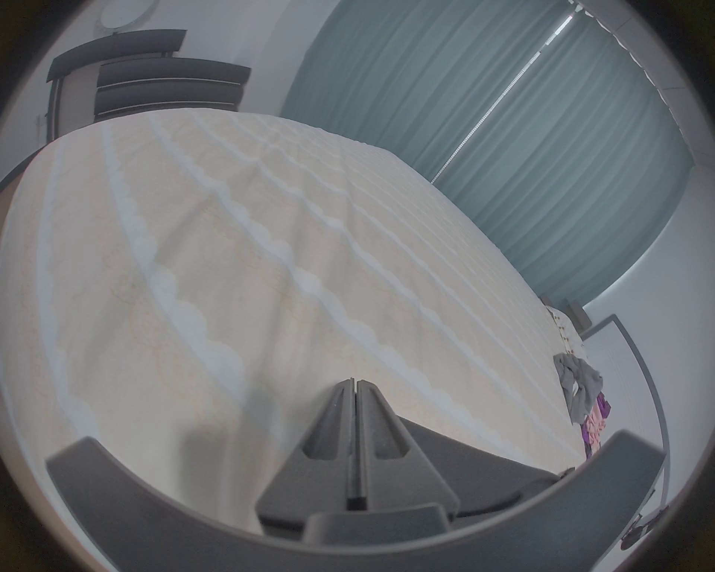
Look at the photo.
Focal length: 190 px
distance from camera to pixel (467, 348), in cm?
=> 19 cm.
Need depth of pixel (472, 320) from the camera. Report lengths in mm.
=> 237 mm.
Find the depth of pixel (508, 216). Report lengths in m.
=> 1.18 m.
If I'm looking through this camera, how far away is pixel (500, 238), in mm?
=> 1279 mm.
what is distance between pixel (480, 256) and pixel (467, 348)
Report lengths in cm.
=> 42 cm.
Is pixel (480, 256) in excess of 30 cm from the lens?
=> Yes.
